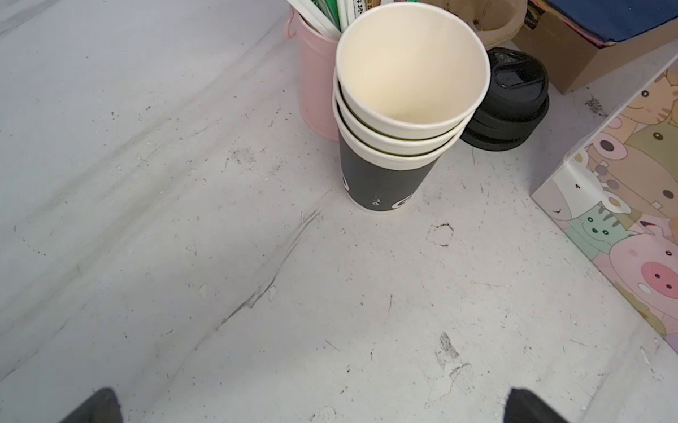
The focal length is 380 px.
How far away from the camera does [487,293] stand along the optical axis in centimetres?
31.5

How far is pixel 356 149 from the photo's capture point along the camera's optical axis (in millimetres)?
245

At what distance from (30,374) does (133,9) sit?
36.5 centimetres

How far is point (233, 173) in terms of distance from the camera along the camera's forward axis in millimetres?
346

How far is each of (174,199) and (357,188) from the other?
0.165 metres

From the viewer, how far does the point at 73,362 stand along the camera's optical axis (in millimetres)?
279

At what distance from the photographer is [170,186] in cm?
33.8

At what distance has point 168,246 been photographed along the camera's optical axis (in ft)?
1.037

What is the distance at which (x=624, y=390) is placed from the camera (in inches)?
11.52

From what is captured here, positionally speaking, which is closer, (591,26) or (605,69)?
(591,26)

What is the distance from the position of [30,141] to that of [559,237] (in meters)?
0.492

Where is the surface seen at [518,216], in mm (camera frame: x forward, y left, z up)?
(342, -156, -3)

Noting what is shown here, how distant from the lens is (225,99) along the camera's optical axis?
0.377 metres

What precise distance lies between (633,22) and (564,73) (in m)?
0.066

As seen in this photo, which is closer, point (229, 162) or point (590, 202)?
point (590, 202)

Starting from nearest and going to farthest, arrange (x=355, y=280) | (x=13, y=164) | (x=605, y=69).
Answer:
(x=355, y=280), (x=13, y=164), (x=605, y=69)

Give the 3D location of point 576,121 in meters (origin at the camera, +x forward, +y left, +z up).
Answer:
(0.384, -0.232, 0.084)

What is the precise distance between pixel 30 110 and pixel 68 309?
206 millimetres

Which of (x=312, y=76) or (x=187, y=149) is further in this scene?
(x=187, y=149)

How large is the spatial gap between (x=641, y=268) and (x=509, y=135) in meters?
0.135

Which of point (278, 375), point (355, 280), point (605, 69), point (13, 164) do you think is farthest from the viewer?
point (605, 69)

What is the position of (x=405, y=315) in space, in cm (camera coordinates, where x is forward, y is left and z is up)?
(30.5, -5.1, -7.6)

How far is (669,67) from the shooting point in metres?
0.212
